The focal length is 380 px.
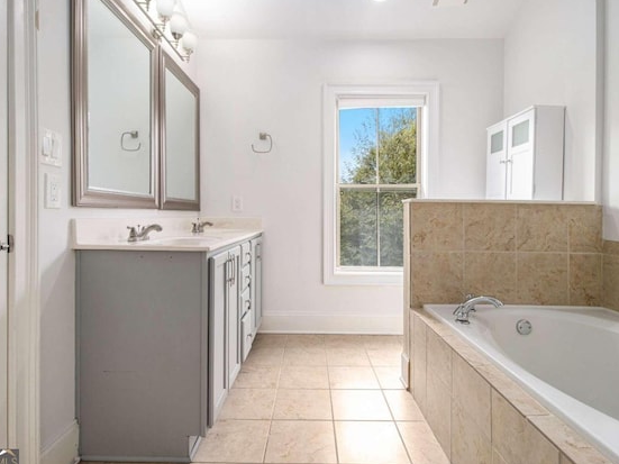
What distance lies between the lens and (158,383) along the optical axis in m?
1.51

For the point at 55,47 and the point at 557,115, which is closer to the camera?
the point at 55,47

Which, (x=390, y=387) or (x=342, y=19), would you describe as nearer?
(x=390, y=387)

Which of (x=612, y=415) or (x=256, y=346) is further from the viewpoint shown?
(x=256, y=346)

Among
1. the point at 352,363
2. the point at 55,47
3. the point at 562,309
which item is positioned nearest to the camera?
the point at 55,47

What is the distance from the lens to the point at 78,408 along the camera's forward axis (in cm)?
151

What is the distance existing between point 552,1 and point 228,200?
8.81 feet

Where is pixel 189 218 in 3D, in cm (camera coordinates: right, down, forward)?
(-92, -10, 295)

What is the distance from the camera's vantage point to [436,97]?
125 inches

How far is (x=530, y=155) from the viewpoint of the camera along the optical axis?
2.49 meters

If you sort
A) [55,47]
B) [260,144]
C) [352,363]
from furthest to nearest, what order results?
[260,144]
[352,363]
[55,47]

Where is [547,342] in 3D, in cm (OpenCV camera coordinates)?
(117, 54, 189)

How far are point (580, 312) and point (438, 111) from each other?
1.85m

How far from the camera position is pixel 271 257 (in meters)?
3.20

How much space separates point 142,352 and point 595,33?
2.81 metres

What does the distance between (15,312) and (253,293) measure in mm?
1545

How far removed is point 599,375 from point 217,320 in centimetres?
168

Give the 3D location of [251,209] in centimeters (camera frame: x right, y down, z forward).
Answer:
(-49, -19, 320)

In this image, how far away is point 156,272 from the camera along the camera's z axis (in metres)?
1.52

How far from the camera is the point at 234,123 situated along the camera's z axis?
10.4ft

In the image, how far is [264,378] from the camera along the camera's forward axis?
231 centimetres

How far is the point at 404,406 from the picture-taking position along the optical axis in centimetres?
199

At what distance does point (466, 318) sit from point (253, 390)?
1.21 meters
